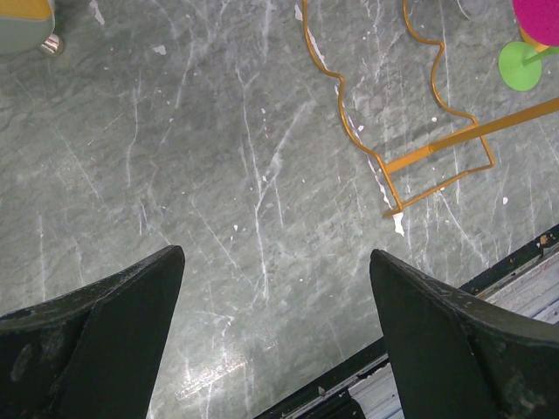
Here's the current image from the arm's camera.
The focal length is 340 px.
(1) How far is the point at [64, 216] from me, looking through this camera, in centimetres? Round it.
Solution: 36 centimetres
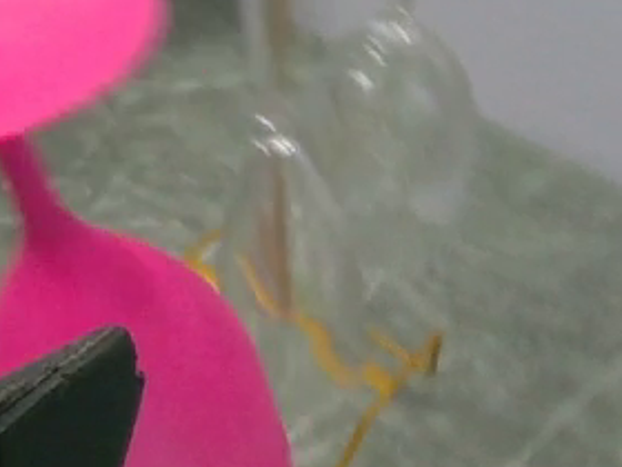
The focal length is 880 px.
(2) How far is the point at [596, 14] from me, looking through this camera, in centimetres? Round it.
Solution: 57 centimetres
